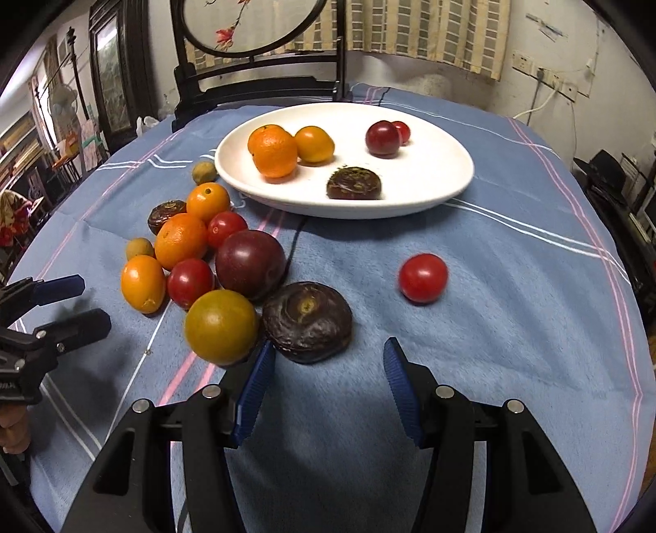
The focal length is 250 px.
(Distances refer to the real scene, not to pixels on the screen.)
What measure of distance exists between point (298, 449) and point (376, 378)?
2.04 inches

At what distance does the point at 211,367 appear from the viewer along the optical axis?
12.3 centimetres

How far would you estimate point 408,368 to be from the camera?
0.300 ft

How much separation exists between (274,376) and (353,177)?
0.472ft

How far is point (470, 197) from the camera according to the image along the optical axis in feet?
0.698

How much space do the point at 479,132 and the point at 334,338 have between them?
45.8 centimetres

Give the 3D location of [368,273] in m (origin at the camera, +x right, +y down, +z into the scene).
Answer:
(0.025, -0.003, 0.158)

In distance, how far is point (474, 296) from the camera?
0.474 feet

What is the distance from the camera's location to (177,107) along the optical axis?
368 millimetres

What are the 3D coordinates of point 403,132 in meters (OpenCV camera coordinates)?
(0.085, -0.169, 0.247)

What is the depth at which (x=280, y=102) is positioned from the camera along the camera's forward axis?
0.411 metres

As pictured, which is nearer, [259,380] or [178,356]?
[259,380]

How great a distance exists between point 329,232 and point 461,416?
0.476 feet

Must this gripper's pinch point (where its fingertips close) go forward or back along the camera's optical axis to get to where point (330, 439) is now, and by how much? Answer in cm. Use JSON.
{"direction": "back", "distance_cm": 2.9}

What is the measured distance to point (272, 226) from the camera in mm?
186

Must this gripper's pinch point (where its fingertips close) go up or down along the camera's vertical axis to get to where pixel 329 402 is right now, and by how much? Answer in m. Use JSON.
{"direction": "down", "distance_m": 0.023}

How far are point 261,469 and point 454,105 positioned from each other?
68.3 cm

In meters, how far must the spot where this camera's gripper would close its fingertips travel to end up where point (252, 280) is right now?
0.055

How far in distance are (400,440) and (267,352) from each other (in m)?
0.076

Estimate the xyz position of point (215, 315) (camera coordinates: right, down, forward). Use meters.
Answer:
(-0.052, 0.017, 0.106)

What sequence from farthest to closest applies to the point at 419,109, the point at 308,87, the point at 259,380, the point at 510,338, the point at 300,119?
1. the point at 419,109
2. the point at 308,87
3. the point at 300,119
4. the point at 510,338
5. the point at 259,380

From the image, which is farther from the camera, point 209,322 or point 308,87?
point 308,87

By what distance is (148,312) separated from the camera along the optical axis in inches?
5.30

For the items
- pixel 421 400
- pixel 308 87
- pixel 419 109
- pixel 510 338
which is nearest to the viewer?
pixel 421 400

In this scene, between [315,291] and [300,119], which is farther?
[300,119]

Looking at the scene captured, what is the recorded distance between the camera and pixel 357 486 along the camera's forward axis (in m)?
0.085

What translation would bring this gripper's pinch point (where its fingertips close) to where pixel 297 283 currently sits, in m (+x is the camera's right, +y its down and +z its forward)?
(-0.017, -0.034, 0.001)
